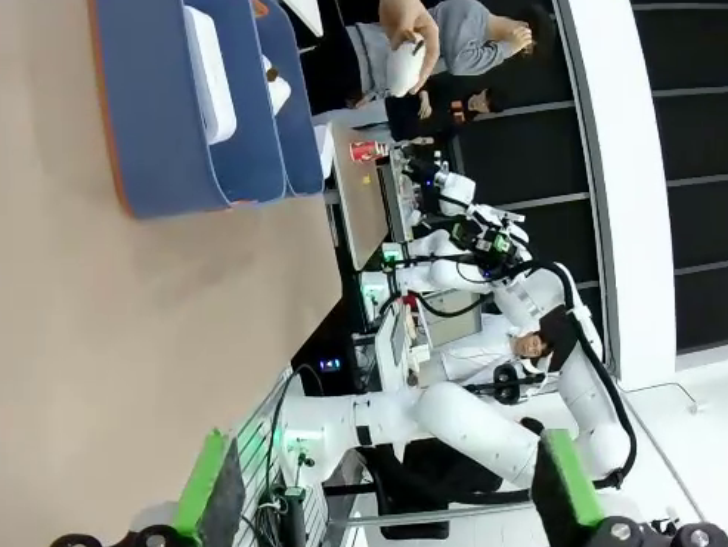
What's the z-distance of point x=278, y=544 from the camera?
Estimated at 89.7 centimetres.
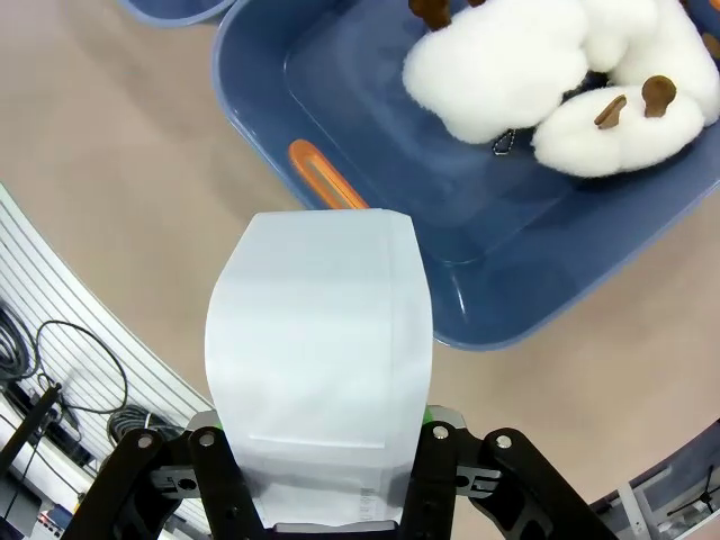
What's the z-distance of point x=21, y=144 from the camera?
Estimated at 24.9 centimetres.
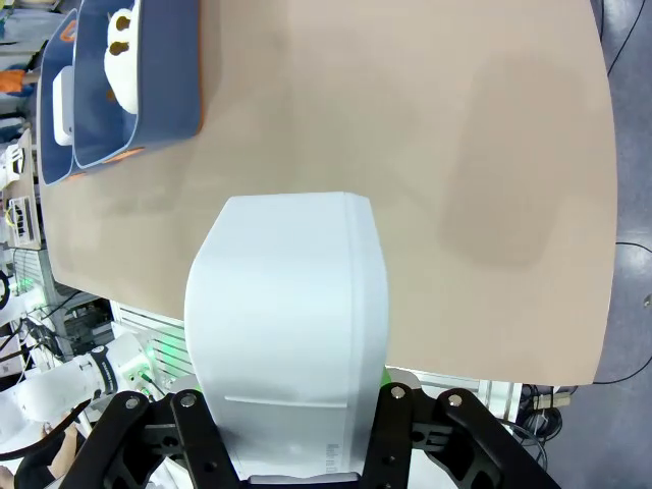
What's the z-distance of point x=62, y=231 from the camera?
Estimated at 73.3 centimetres.
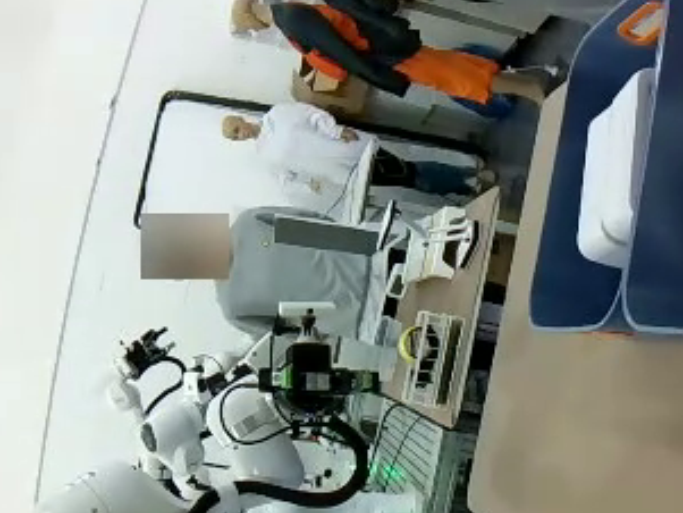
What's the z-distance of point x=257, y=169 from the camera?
Estimated at 503.7 centimetres.
